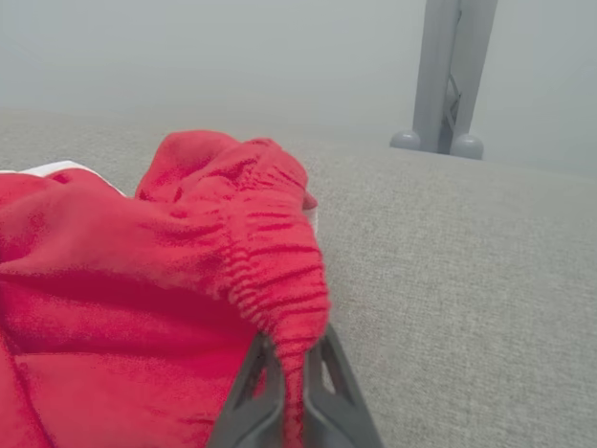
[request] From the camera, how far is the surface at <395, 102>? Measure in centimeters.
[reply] 61.0 cm.
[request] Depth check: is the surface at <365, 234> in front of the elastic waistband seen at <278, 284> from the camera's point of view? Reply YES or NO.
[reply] NO.
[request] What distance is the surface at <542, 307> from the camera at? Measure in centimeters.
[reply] 20.2 cm.
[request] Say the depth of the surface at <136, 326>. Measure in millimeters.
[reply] 127 mm.
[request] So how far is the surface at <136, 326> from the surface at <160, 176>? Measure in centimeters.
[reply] 7.3 cm.
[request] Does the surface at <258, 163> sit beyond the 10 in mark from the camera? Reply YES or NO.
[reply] NO.
